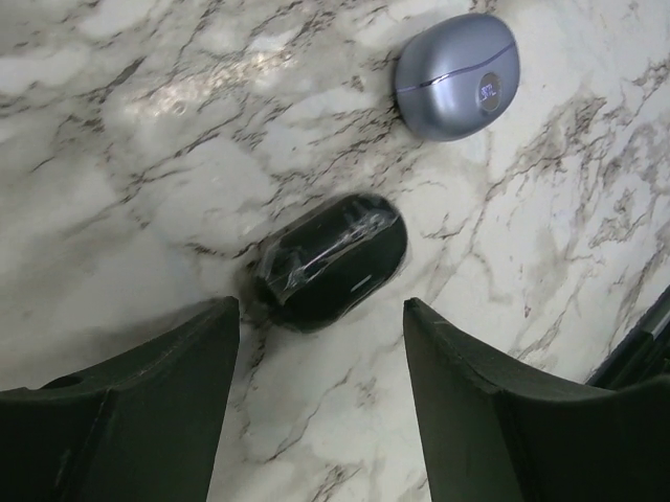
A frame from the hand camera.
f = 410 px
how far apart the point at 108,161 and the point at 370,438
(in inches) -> 6.6
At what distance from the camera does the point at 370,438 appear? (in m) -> 0.204
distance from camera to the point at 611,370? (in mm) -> 350
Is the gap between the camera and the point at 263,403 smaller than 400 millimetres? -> yes
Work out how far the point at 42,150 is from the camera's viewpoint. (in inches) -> 4.5
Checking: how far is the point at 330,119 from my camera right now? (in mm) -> 163
